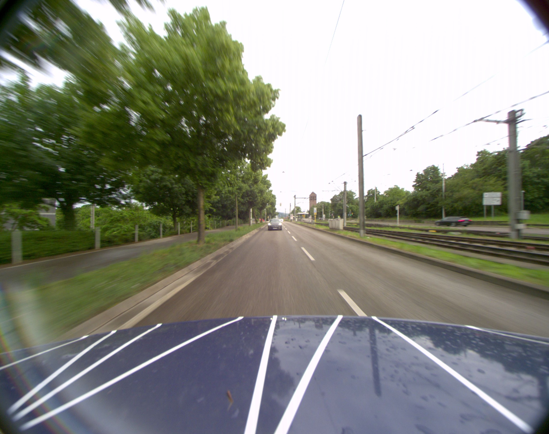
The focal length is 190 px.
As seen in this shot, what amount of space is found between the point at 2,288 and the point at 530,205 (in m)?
63.6

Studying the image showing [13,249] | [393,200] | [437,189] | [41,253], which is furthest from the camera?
[393,200]

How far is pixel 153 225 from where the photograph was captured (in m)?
32.4

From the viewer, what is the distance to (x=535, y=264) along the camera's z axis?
5.93 metres

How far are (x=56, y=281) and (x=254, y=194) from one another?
2211 centimetres

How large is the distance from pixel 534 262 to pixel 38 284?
48.8 ft

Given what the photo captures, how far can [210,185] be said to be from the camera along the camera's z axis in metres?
9.77

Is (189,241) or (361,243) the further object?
(189,241)

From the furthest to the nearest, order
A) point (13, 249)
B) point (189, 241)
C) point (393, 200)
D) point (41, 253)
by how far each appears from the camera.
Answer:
point (393, 200)
point (189, 241)
point (41, 253)
point (13, 249)

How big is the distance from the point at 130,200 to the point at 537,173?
5813 cm

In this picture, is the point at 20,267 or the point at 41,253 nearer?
the point at 20,267

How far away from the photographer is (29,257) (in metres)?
6.94

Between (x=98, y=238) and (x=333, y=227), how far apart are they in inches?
685

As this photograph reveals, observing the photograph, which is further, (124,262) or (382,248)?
(382,248)

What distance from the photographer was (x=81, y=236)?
8736 millimetres

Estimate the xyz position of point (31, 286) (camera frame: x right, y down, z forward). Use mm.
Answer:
(-5139, 1410, 4055)

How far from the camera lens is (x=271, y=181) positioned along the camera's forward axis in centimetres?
3844

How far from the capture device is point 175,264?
18.1ft

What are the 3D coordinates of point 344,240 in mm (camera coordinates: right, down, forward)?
(4603, 1447, 12910)

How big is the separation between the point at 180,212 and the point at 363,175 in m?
15.4

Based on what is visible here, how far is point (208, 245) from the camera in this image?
9737mm

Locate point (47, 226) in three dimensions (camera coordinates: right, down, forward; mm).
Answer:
(-30269, 969, 25644)

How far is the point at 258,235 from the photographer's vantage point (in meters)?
17.6
